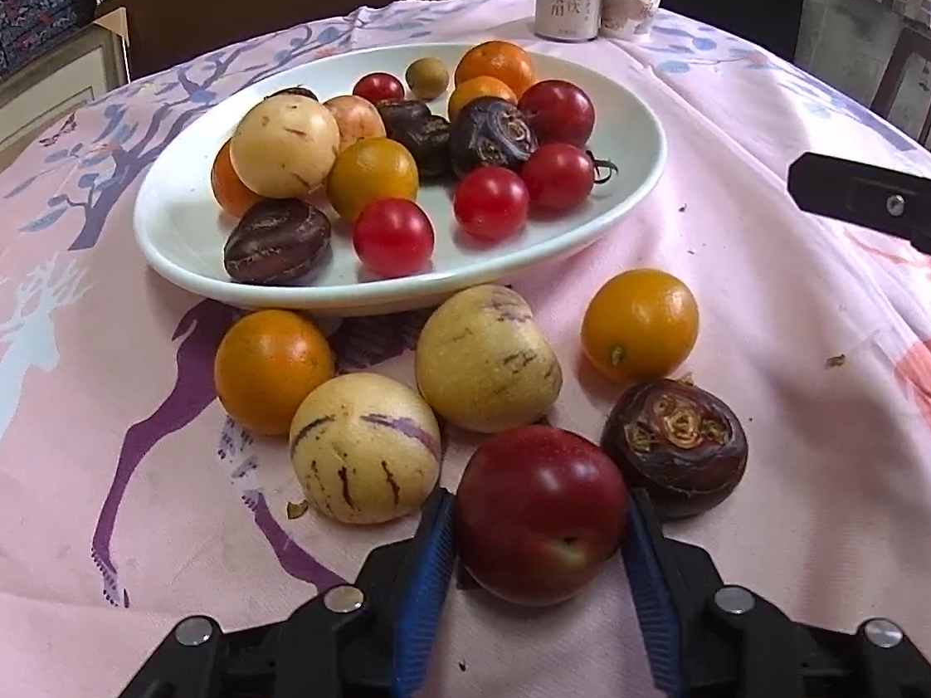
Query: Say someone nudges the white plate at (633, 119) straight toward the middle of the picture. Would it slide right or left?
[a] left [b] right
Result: a
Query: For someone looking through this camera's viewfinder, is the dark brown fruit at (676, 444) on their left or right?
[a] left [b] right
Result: b
